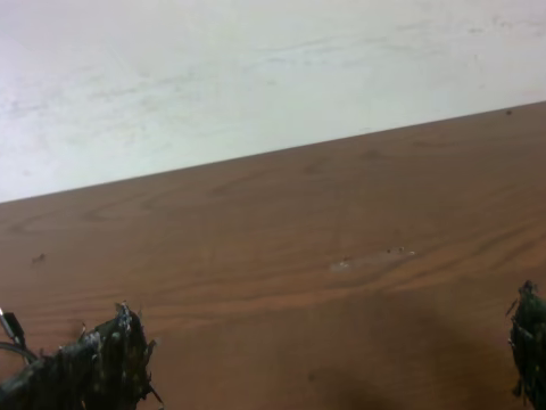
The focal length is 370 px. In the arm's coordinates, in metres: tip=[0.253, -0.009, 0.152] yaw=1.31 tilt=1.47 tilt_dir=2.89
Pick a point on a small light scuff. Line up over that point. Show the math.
Small light scuff: pixel (370, 262)
Going straight down, the gripper lands: below the picture
Error right in the picture ≈ 0.024 m
Error up in the picture ≈ 0.214 m
Picture right, in the arm's axes = (cos(yaw), sin(yaw)) = (cos(1.31), sin(1.31)) = (0.258, 0.966)
Picture up, in the arm's axes = (-sin(yaw), cos(yaw)) = (-0.966, 0.258)
Move = error right × picture right + error up × picture up = 0.024 × (0.258, 0.966) + 0.214 × (-0.966, 0.258) = (-0.201, 0.078) m
Target = tip + move = (0.253, -0.009) + (-0.201, 0.078) = (0.052, 0.069) m
Length of the move = √((-0.201)² + 0.078²) = 0.216 m
Lined up to begin with (within 0.02 m)? 0.216 ≥ 0.02, so no
